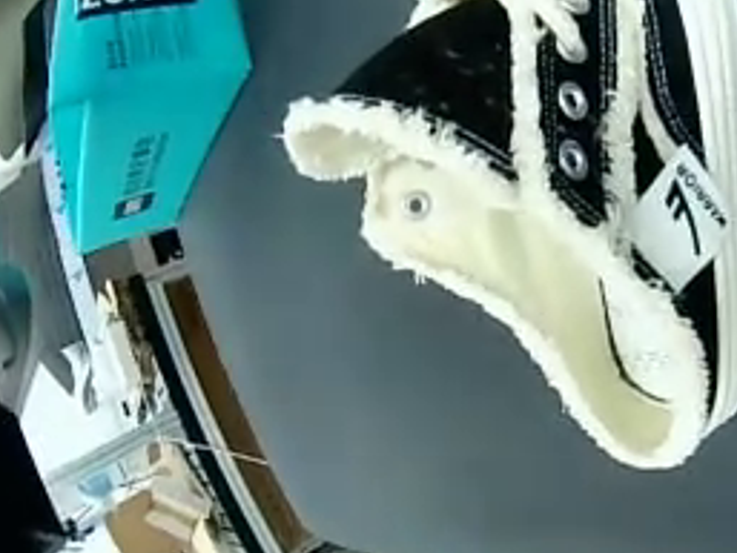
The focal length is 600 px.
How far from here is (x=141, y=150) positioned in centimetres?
54.1

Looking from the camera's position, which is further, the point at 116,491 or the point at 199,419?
the point at 116,491

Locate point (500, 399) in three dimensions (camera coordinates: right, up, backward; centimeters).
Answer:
(7.6, -7.2, -33.9)

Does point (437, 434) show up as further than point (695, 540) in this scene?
Yes

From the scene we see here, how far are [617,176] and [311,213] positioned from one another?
330 millimetres

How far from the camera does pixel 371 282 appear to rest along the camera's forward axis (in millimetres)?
420

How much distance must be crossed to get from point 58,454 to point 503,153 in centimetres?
318.4

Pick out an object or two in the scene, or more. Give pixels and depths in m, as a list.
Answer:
- teal shoebox [144, 58]: 0.442 m
- shoe [560, 161]: 0.147 m

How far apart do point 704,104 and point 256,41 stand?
40.2 centimetres

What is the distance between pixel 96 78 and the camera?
41.8cm

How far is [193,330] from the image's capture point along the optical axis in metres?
1.449

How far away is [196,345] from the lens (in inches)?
56.68

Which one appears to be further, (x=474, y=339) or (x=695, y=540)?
(x=474, y=339)

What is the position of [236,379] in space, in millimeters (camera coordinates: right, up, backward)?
(-173, -124, -755)

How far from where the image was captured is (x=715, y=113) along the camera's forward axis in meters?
0.167

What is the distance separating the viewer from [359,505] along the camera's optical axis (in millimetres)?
563

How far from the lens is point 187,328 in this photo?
1445mm

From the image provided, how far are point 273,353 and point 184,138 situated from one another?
0.765ft
